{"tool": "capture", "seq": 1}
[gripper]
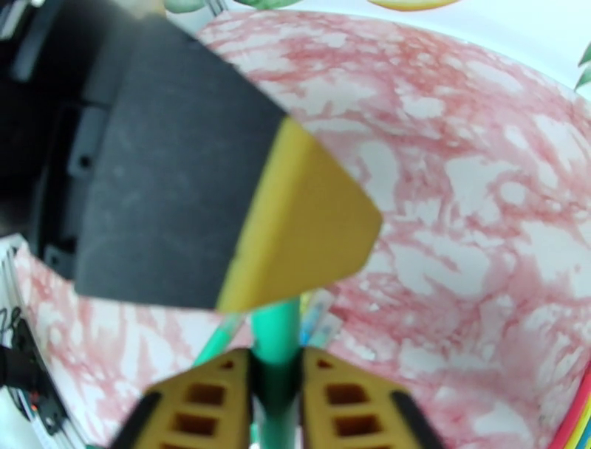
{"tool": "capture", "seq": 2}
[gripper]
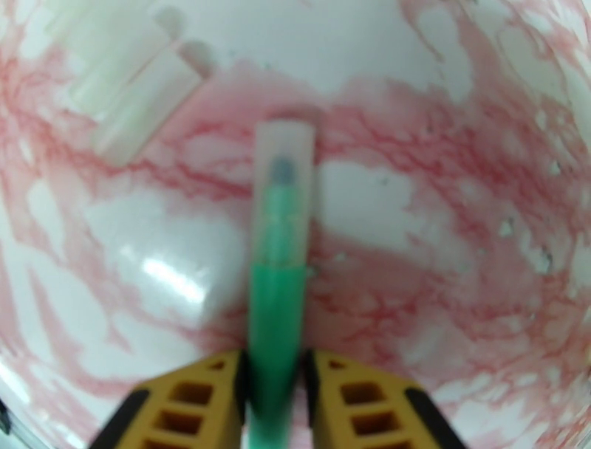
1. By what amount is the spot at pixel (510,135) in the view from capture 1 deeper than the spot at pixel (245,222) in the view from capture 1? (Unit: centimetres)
19.6 centimeters
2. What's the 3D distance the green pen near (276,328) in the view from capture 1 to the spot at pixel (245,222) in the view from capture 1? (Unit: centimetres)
4.2 centimeters
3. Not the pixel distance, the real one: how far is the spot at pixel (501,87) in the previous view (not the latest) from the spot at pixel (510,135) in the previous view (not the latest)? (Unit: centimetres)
8.1 centimeters
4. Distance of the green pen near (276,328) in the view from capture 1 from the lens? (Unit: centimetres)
7.7 centimeters
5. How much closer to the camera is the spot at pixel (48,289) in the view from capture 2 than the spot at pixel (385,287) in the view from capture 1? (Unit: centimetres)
12.7 centimeters
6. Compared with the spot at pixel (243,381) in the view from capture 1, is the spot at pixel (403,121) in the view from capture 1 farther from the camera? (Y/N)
Y
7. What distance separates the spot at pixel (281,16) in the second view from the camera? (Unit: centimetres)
7.9 centimeters
